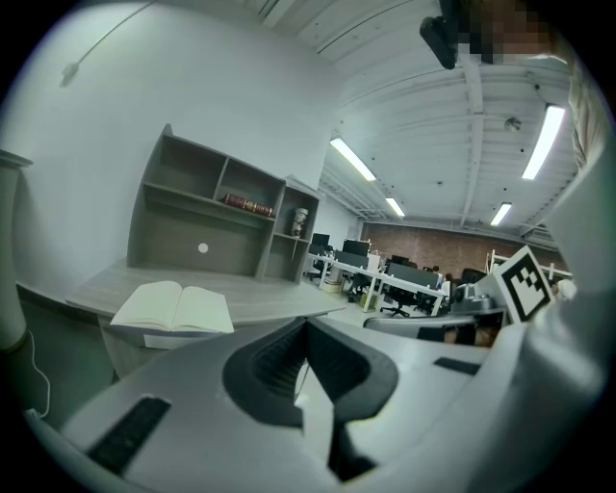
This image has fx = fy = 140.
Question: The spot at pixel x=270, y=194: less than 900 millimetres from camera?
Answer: Yes

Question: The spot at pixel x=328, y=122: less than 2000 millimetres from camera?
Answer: Yes

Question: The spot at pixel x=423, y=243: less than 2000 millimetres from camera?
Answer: No

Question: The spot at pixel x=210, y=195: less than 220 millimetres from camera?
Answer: No

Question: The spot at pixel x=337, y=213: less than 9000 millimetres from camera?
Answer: Yes

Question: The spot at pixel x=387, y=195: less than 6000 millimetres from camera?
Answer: Yes

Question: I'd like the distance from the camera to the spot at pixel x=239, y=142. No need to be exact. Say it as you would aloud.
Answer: Five hundred seventy-eight millimetres

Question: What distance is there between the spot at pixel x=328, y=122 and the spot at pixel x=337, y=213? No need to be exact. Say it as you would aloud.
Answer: Three thousand sixty-six millimetres

